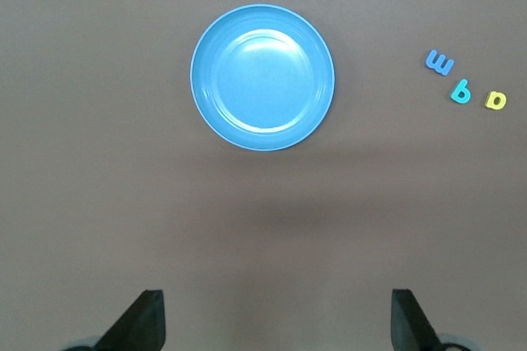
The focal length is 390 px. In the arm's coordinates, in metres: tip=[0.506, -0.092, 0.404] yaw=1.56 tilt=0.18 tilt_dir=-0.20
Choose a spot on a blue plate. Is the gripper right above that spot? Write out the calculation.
Blue plate: pixel (262, 74)
Spot straight below the gripper: (305, 123)
Error right in the image ≈ -0.061 m
Error up in the image ≈ 0.068 m
Image right, in the arm's axes = (cos(yaw), sin(yaw)) = (cos(1.56), sin(1.56)) = (0.011, 1.000)
Image up, in the arm's axes = (-sin(yaw), cos(yaw)) = (-1.000, 0.011)
Move = error right * image right + error up * image up = -0.061 * (0.011, 1.000) + 0.068 * (-1.000, 0.011) = (-0.069, -0.060) m
Target = tip + move = (0.506, -0.092) + (-0.069, -0.060) = (0.437, -0.152) m
Length of the move = sqrt((-0.069)^2 + (-0.060)^2) = 0.091 m
Lined up (within 0.02 m)? 0.091 >= 0.02, so no
